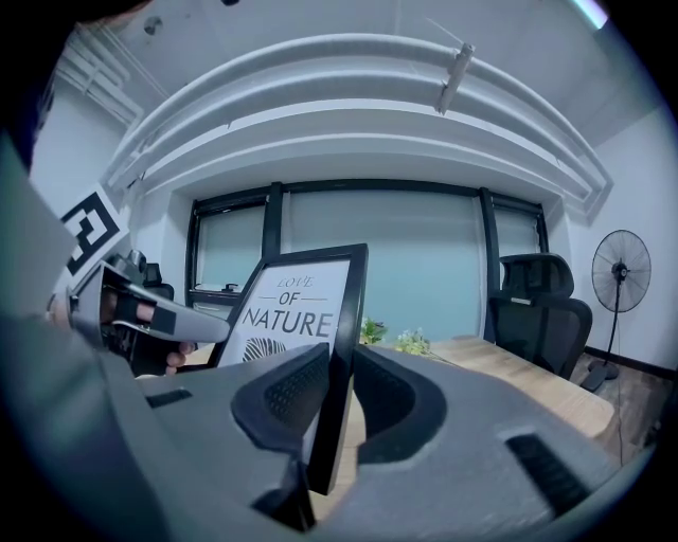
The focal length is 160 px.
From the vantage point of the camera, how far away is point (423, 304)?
105.0cm

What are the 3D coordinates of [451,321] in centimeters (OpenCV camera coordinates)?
(82.8, 40.6, 101.7)

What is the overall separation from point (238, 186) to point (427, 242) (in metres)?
1.531

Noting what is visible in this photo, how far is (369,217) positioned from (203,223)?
152.1cm

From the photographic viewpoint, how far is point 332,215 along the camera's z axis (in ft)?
3.755

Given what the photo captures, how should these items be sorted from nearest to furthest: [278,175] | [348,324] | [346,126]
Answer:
[348,324] < [346,126] < [278,175]

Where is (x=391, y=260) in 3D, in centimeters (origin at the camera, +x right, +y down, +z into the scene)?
(35.7, -4.3, 109.2)

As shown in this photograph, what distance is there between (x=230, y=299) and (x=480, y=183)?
2155 millimetres

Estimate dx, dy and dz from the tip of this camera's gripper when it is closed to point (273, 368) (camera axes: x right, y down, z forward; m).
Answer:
(-0.025, -0.004, -0.041)

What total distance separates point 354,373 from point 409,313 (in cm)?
109.8

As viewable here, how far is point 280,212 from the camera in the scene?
1.114 metres

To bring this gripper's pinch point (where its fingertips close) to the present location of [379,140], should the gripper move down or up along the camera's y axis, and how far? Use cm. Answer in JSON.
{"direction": "up", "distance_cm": 80.6}

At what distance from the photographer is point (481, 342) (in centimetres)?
59.4

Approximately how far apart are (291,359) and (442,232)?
130.3cm

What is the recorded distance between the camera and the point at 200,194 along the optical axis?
3.537 ft

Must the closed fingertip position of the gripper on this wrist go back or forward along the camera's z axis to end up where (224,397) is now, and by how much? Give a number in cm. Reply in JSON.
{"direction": "back", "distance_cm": 6.6}

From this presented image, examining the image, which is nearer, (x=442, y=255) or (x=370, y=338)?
(x=370, y=338)

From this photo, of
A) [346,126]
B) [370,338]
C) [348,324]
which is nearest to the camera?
[348,324]

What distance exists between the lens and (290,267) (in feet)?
0.572

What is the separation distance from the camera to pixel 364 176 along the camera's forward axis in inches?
40.87

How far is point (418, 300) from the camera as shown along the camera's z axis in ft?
3.460

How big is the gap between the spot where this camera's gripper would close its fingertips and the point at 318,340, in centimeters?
1.8

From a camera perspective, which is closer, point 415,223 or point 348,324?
point 348,324

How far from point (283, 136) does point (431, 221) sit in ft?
3.935

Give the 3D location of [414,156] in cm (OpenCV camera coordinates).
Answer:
(43.2, -64.9, 77.3)

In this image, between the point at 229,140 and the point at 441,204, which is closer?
the point at 229,140

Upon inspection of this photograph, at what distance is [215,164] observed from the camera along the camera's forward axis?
875 mm
